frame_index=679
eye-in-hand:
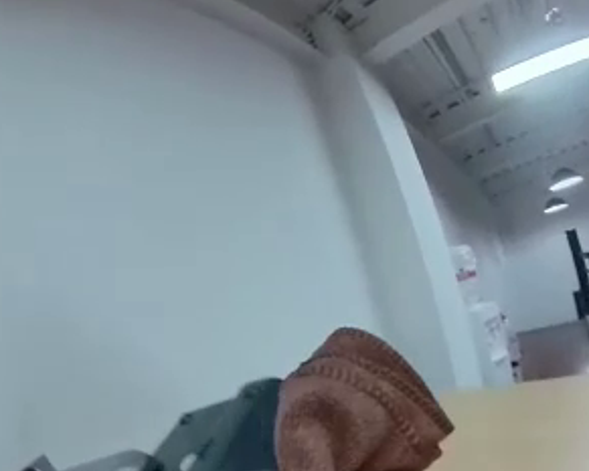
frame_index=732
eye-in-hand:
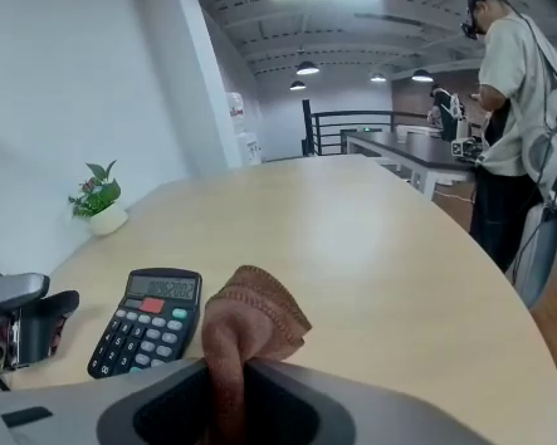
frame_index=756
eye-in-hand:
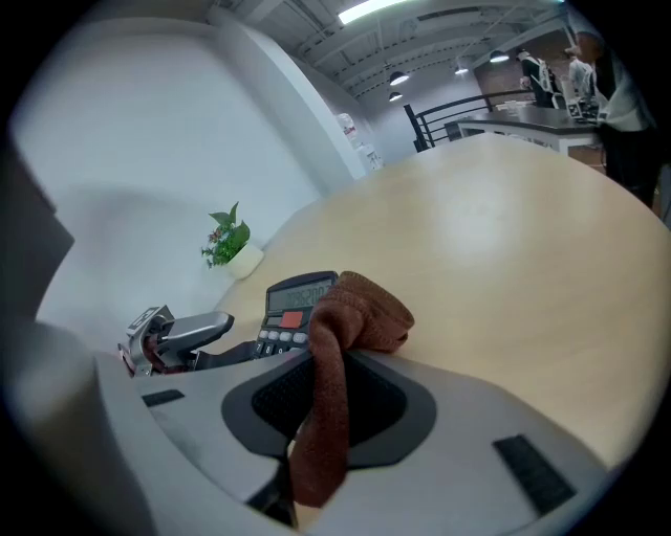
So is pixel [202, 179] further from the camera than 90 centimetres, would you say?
No.

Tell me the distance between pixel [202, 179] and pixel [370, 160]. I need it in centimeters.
175.7 centimetres.

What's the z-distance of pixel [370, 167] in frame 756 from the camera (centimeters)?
165.5 centimetres.

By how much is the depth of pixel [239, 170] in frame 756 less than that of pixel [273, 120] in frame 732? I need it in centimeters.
565.6 centimetres.

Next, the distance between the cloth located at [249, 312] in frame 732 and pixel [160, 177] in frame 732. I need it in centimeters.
112.9 centimetres.

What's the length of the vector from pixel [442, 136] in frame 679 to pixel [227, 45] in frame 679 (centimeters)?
289.8 centimetres.

